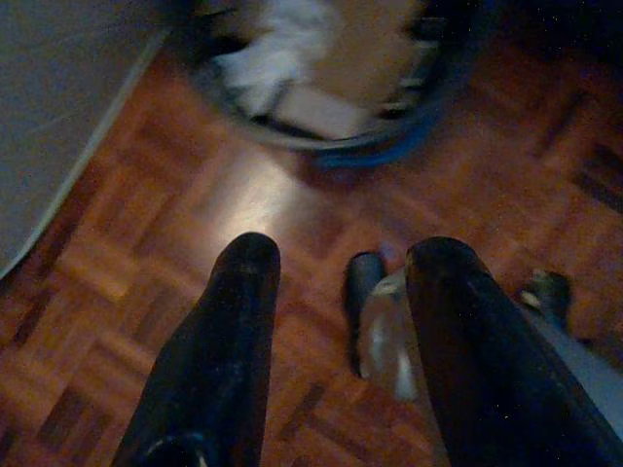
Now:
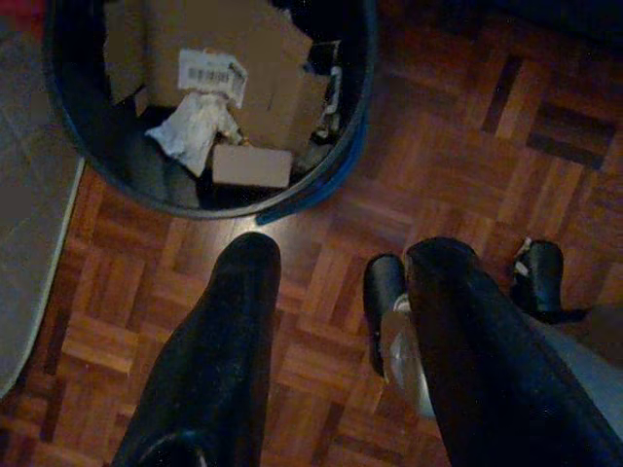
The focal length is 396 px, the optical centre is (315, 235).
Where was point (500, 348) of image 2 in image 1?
on the gripper
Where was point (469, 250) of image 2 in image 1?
on the gripper
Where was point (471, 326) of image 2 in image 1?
on the gripper
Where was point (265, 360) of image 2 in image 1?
on the gripper
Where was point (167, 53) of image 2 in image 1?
out of view
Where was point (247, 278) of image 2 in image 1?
on the gripper
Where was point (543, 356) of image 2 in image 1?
on the gripper
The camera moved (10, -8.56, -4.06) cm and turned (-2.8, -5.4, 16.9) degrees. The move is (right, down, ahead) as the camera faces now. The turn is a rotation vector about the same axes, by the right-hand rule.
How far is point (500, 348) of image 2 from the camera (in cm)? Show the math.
In image 1: it moves with the camera, so can't triangulate
Depth: about 6.3 cm
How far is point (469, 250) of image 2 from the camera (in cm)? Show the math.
In image 1: it moves with the camera, so can't triangulate
Depth: about 9.2 cm
